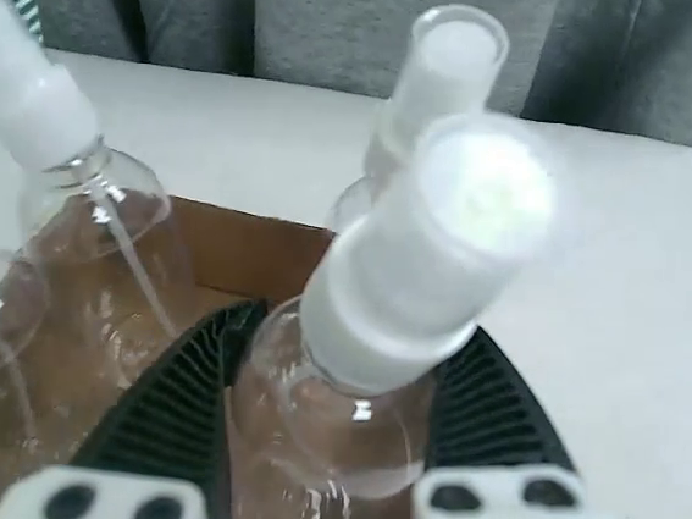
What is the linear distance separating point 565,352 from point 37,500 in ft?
0.691

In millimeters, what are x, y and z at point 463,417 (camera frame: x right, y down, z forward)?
(20, 27, 95)

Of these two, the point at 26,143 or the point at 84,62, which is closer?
the point at 26,143

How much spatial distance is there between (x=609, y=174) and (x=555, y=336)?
12.3 centimetres

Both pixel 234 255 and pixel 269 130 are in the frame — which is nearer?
pixel 234 255

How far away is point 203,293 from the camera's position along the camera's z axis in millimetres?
240

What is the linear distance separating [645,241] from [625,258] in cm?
1.8

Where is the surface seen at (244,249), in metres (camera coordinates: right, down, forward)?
(-0.041, -0.004, 0.221)

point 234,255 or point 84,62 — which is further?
point 84,62

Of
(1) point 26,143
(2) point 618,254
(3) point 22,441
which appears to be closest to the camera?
(1) point 26,143

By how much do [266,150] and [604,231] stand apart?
0.611ft

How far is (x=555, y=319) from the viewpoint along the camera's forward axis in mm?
246

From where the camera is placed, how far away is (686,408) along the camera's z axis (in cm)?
22.1

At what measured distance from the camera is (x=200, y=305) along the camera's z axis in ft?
0.767

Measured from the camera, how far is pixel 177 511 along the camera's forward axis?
0.072m

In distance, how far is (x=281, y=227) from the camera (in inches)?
8.12

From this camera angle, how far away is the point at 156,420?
3.57 inches

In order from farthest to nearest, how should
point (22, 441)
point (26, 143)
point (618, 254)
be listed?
point (618, 254) > point (22, 441) > point (26, 143)

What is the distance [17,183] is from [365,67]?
20.4 centimetres

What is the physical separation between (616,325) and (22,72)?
9.42 inches

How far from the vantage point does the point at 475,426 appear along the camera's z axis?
3.67 inches

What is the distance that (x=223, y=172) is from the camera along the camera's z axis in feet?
0.988

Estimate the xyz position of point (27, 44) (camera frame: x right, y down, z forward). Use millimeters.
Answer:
(-76, -51, 129)
